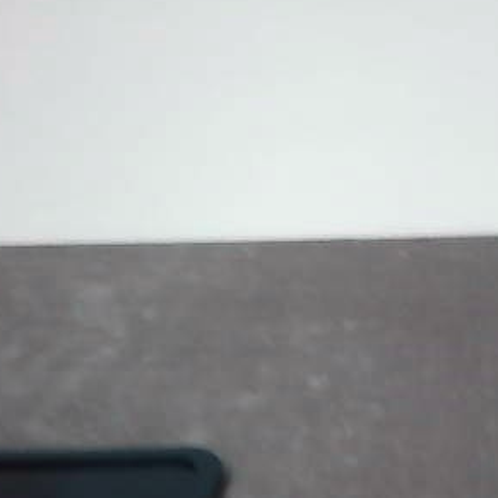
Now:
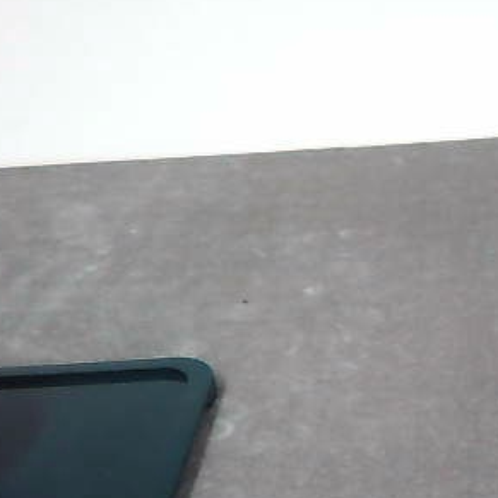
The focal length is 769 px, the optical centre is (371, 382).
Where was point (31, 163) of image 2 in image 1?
[53, 242]
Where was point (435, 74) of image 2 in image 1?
[439, 176]
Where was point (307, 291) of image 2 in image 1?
[312, 383]
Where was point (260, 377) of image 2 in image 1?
[265, 468]
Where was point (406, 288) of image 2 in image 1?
[406, 383]
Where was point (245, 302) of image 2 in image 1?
[253, 391]
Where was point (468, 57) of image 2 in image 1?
[470, 161]
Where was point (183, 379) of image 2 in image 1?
[193, 469]
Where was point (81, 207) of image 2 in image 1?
[99, 289]
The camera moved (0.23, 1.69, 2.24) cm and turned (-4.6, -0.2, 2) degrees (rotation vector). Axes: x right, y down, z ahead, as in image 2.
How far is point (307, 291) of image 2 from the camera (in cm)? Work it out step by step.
Match in image 1: (312, 383)
Lens distortion: small
Without the rotation = (312, 383) rotated by (4.6, 0.2, -2) degrees = (314, 323)
Shift in y = 323 - 291 = 32 px
Pixels from centre = 323 - 382 = -59 px
Depth = (focal length × move down - pixels from centre × move ahead) / shift = (769 × 1.69 - (-59) × 2.24) / 32 = (1299.61 - (-132.16)) / 32 = 1431.77 / 32 = 44.7 cm
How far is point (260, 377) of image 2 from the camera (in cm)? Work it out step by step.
Match in image 1: (265, 468)
Lens distortion: small
Without the rotation = (265, 468) rotated by (4.6, 0.2, -2) degrees = (270, 409)
Shift in y = 409 - 377 = 32 px
Pixels from centre = 409 - 382 = 27 px
Depth = (focal length × move down - pixels from centre × move ahead) / shift = (769 × 1.69 - 27 × 2.24) / 32 = (1299.61 - 60.48) / 32 = 1239.13 / 32 = 38.7 cm
